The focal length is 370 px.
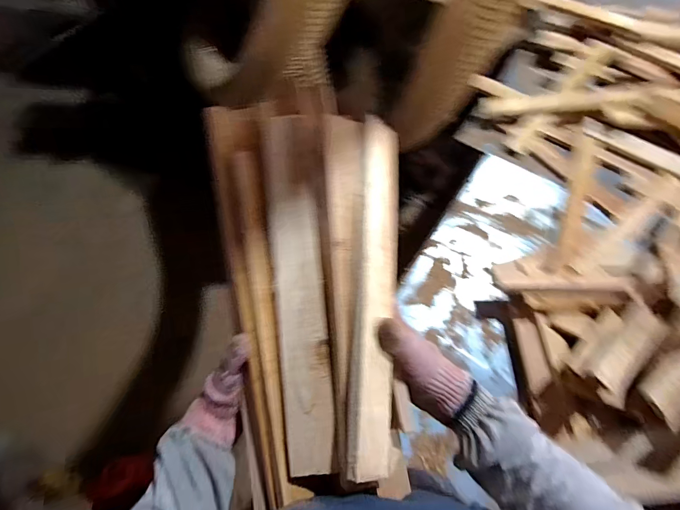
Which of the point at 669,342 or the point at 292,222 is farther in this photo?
the point at 669,342

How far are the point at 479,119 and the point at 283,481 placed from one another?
1.029m

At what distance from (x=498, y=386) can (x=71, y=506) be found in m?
0.938

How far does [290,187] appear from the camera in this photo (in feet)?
1.427

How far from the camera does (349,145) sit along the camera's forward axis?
1.407ft

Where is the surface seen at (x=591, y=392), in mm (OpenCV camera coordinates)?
(459, 252, 674)

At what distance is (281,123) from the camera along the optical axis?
0.450 m

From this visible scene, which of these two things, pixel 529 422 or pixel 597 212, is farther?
pixel 597 212

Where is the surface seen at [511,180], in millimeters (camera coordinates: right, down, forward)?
(474, -206, 1017)

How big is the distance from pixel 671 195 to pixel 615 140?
0.205 metres

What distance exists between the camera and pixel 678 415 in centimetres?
57.5

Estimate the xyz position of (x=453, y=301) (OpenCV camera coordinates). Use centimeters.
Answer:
(26.6, 10.9, 86.5)

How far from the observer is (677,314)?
633 millimetres

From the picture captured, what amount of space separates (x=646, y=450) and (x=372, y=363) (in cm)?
59.7

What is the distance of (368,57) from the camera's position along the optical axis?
1.173 meters

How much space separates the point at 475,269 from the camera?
2.988ft

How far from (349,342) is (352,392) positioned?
4.8cm

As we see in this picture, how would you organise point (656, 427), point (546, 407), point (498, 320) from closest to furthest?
1. point (656, 427)
2. point (546, 407)
3. point (498, 320)

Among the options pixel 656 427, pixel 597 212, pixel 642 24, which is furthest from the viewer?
pixel 642 24

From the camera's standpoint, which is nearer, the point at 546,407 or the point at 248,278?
the point at 248,278

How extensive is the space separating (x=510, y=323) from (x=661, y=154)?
64.8 centimetres

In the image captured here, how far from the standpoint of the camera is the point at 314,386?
0.387 metres

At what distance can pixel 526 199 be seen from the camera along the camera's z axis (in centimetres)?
99.7
